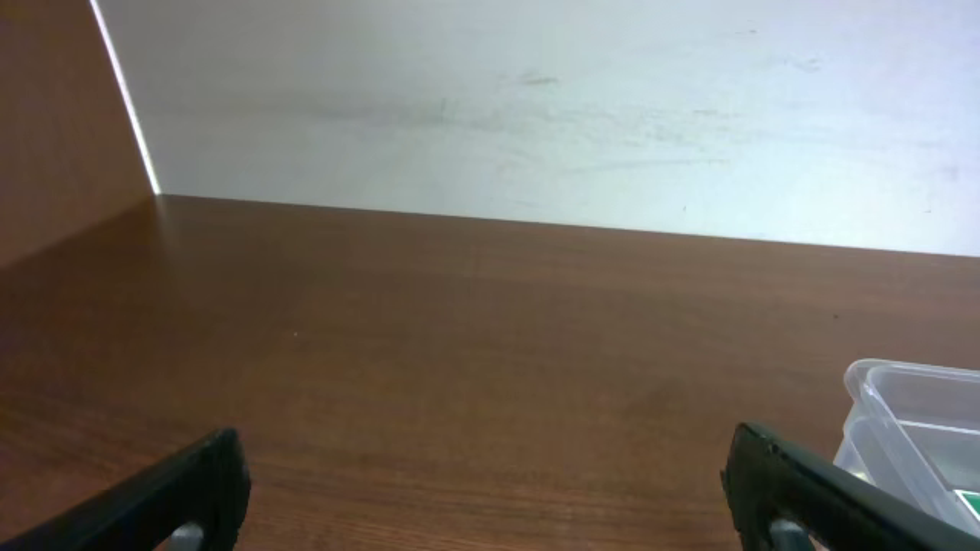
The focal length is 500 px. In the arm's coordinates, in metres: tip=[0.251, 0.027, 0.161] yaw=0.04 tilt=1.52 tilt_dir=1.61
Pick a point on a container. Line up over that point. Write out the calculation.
Container: pixel (910, 449)
Going straight down, the gripper lands: below the image
Offset right in the image ~ 0.168 m
Offset up in the image ~ 0.069 m
Image right, in the arm's axes = (cos(yaw), sin(yaw)) = (cos(0.04), sin(0.04)) = (0.999, 0.040)
Image up, in the arm's axes = (-sin(yaw), cos(yaw)) = (-0.040, 0.999)
Move = offset right * image right + offset up * image up = 0.168 * (0.999, 0.040) + 0.069 * (-0.040, 0.999) = (0.165, 0.076) m
Goal = tip + move = (0.251, 0.027) + (0.165, 0.076) = (0.416, 0.103) m
Distance to move = sqrt(0.165**2 + 0.076**2) = 0.182 m
Lined up before the move (within 0.02 m)? 0.182 >= 0.02, so no
